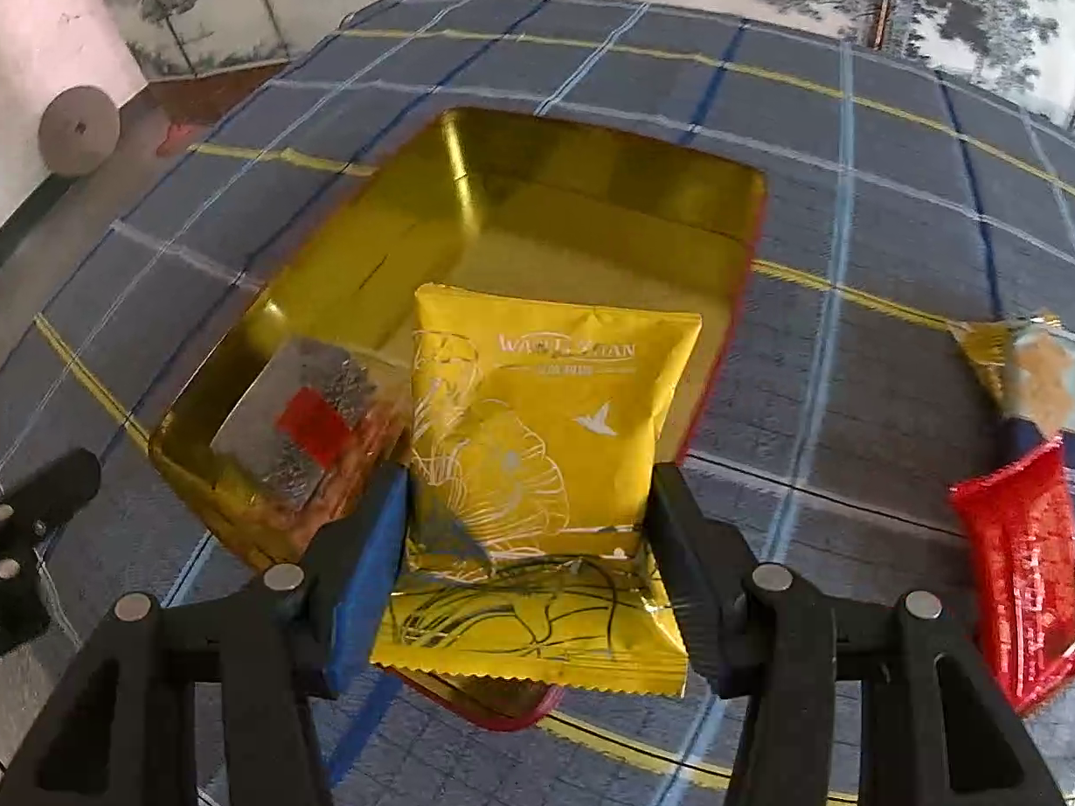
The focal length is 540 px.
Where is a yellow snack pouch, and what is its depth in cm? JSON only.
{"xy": [543, 406], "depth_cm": 11.3}
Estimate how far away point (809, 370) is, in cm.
20.9
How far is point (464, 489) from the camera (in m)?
0.11
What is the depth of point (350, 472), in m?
0.19
